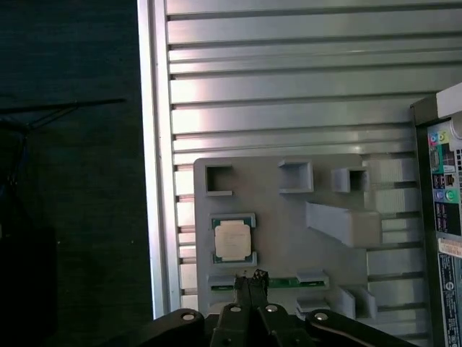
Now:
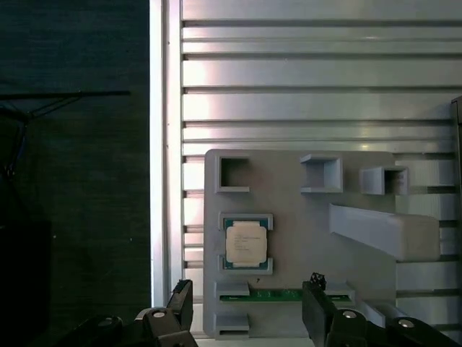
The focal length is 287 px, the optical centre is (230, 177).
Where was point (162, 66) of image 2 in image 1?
[152, 86]
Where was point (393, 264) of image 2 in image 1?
[362, 253]
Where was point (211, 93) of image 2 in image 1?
[197, 108]
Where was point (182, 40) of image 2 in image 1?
[169, 62]
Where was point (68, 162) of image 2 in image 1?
[68, 170]
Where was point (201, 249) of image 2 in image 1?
[194, 247]
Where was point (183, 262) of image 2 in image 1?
[179, 259]
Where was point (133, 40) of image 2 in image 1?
[126, 49]
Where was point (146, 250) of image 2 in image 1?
[147, 251]
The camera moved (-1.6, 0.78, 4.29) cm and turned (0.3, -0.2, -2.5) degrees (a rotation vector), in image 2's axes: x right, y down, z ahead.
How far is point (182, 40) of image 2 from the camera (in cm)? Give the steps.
Same point in image 1: (169, 62)
Lens distortion: small
Corrected for the turn = (169, 62) rotated by (-0.3, 0.2, 2.5) degrees = (175, 61)
Parallax in y = 61 − 40 = 21 px
Pixels from centre = 61 − 177 = -116 px
Depth = (focal length × move down − pixels from centre × move ahead) / parallax = (287 × 0.78 − (-116) × 4.29) / 21 = (223.86 − (-497.64)) / 21 = 721.5 / 21 = 34.4 cm
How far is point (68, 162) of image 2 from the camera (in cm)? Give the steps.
Same point in image 1: (68, 170)
Lens distortion: small
Corrected for the turn = (68, 170) rotated by (-0.3, 0.2, 2.5) degrees = (70, 164)
Parallax in x = 70 − 68 = 2 px, too small to triangulate
Depth ≈ 116.6 cm
